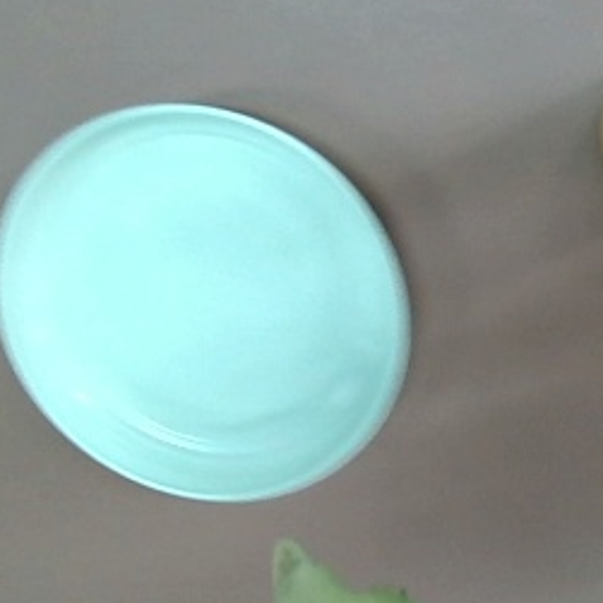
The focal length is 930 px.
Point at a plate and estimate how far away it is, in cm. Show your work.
Position in the image: (203, 296)
Endpoints: (19, 181), (381, 422)
Apparent span = √((381 - 19)² + (422 - 181)²) = 435 px
Physical span ≈ 20.2 cm
Depth = focal length × physical span / apparent span = 930 × 20.2 / 435 = 43.2 cm
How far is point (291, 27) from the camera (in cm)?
41.1
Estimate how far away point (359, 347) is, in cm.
45.8
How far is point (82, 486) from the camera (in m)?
0.521
